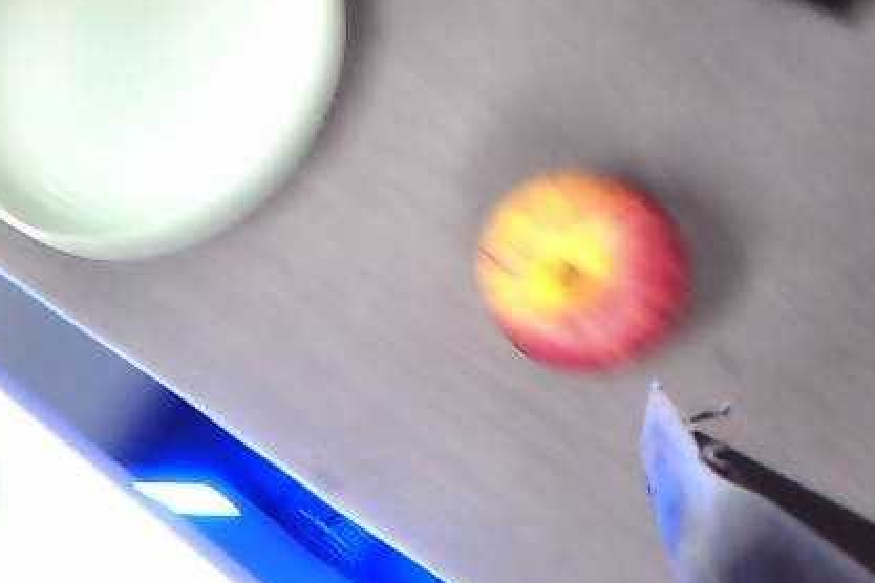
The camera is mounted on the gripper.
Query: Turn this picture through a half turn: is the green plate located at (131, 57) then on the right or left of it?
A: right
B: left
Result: A
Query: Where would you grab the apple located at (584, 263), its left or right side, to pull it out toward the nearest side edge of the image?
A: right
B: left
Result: A
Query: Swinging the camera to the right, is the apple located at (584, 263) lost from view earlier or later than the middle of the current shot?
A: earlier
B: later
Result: B
